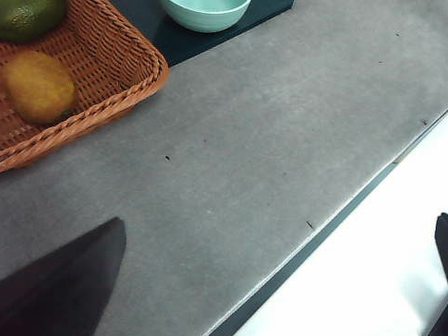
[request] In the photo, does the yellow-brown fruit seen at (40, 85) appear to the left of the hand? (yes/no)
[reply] Yes.
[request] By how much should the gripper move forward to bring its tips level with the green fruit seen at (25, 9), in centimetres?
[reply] 32.5
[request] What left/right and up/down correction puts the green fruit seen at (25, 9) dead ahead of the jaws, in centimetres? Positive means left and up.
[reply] (+25.5, +3.3)
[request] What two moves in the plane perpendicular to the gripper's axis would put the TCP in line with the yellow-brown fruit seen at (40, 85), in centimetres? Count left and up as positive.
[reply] (+21.4, -2.5)
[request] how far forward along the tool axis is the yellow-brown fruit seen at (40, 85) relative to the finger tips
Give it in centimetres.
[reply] 25.5
